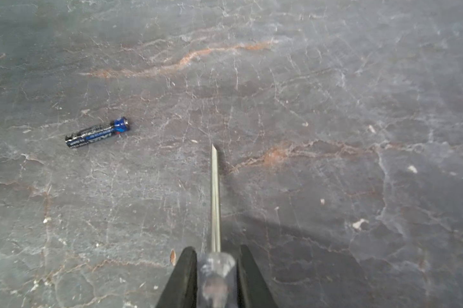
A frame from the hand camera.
(1) How much up-down offset separates the battery from the TCP's approach line in the tool frame? (Unit: inches) Reply in plain English.
Solution: 0.9 in up in the wrist view.
(2) Which way to the battery from the tool tip, left or right? Reply in plain English.
Solution: Easy: left.
(3) Advance the TCP 2 in along its approach direction: would it remain short of the battery? Yes or no?
Solution: yes
